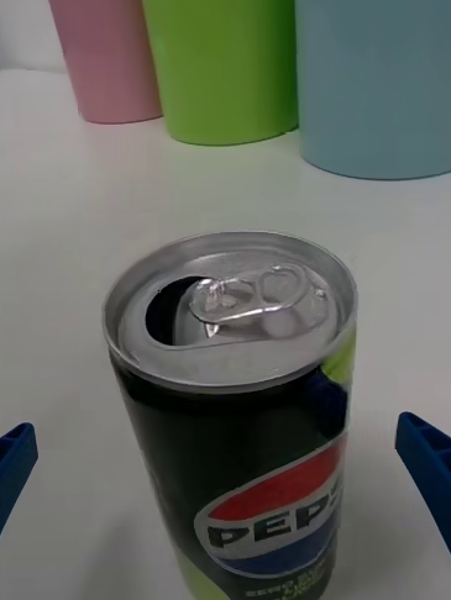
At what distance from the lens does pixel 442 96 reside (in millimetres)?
340

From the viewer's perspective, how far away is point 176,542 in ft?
0.40

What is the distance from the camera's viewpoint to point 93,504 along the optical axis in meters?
0.17

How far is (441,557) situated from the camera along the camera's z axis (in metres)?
0.15

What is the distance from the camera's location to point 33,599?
0.492 ft

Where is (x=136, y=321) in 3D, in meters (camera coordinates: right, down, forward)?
(-0.018, 0.004, 0.098)

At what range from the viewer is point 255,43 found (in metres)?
0.42

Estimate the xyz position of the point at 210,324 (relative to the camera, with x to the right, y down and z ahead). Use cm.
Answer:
(-0.3, 0.5, 9.6)

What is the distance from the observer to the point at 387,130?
356 millimetres

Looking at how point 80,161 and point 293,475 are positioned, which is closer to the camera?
point 293,475

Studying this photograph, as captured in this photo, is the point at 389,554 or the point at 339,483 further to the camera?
the point at 389,554

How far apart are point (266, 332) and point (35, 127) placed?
59.2 cm

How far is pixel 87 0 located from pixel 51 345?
41.6 centimetres

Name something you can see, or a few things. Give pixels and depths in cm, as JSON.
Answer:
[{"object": "can", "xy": [236, 441], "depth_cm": 8.7}]

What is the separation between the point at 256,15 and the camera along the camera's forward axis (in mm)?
409

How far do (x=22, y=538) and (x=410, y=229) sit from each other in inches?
10.66

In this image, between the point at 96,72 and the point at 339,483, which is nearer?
the point at 339,483

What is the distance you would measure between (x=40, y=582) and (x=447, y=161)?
0.37 meters
